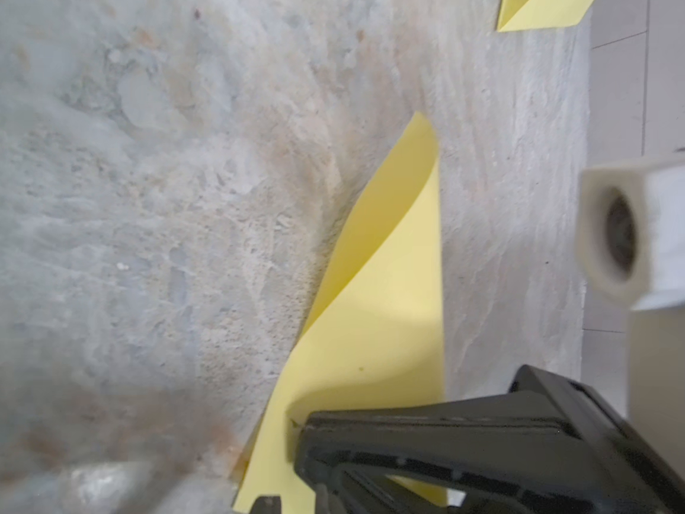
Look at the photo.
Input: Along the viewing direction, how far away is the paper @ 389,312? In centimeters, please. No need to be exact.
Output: 14
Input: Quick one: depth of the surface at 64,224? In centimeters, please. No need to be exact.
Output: 7
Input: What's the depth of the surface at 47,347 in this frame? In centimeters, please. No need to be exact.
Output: 7
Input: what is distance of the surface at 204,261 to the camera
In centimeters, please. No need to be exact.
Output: 10
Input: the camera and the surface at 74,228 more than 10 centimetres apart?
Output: no
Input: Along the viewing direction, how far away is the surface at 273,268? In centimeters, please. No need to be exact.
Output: 12
